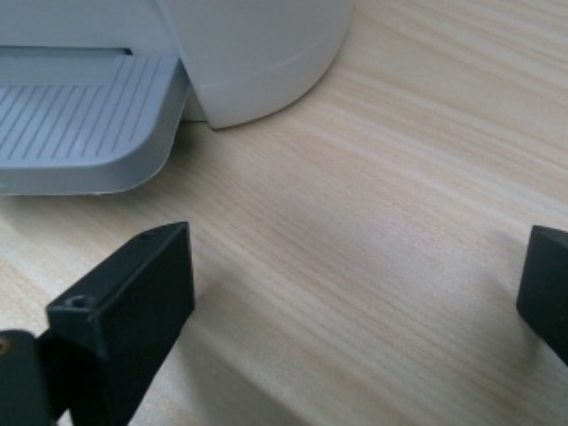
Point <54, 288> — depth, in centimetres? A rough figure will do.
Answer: Maybe 11 centimetres.
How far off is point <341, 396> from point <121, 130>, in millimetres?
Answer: I'd say 81 millimetres.
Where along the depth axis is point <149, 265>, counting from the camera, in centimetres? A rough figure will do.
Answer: Around 7 centimetres.
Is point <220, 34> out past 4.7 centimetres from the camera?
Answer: Yes
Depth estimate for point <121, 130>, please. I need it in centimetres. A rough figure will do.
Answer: It's 9 centimetres away.
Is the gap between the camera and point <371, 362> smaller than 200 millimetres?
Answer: Yes
